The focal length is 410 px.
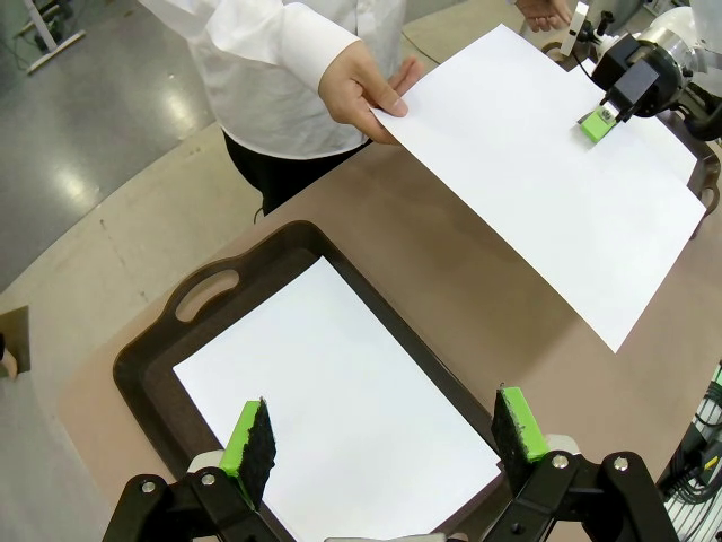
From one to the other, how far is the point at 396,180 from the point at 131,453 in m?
0.460

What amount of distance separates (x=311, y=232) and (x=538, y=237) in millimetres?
242

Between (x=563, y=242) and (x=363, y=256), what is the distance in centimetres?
22.7

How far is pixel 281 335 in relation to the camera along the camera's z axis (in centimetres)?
42.7

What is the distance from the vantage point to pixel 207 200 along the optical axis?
4.815ft

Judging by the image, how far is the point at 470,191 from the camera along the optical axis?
341mm

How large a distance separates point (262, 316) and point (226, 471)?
344mm

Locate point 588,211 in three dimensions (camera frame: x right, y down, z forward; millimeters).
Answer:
(208, -57, 327)

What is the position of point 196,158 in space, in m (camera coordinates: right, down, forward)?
(-0.665, -0.474, 1.540)

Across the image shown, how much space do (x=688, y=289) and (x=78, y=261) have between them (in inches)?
72.38

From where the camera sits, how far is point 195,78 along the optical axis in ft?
5.660

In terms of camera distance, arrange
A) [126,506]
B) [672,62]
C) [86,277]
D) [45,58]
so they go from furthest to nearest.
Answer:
[45,58] > [86,277] > [672,62] > [126,506]

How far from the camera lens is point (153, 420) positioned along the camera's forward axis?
0.379 meters

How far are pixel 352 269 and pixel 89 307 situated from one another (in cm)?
131.7

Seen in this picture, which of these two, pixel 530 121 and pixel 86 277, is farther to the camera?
pixel 86 277

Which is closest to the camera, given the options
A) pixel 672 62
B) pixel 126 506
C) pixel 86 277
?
pixel 126 506

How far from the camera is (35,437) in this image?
3.576ft

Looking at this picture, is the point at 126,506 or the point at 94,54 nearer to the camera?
the point at 126,506

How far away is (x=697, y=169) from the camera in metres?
0.563

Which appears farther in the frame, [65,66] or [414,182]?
[65,66]

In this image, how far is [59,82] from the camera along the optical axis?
68.95 inches

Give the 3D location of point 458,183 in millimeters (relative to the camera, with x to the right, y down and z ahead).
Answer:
(87, -79, 342)

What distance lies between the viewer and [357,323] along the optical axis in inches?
17.17
